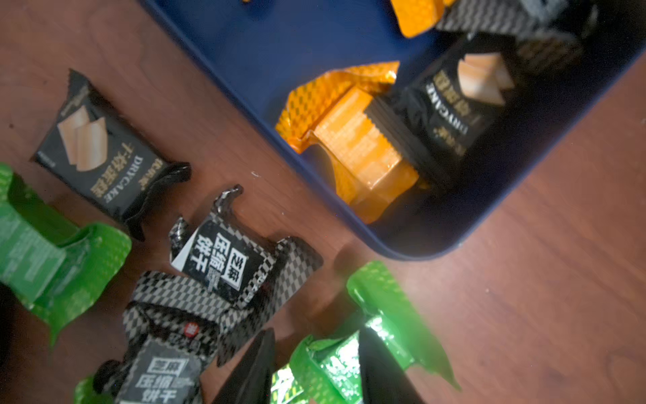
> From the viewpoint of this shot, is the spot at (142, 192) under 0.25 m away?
Yes
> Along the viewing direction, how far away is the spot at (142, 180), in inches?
That's 4.8 in.
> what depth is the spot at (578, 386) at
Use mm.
Looks like 138 mm.
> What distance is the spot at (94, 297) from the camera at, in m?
Its depth is about 0.120 m.
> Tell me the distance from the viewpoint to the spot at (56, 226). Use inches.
Around 4.9 in.
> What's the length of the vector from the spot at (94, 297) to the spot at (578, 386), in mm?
My estimate is 286 mm.
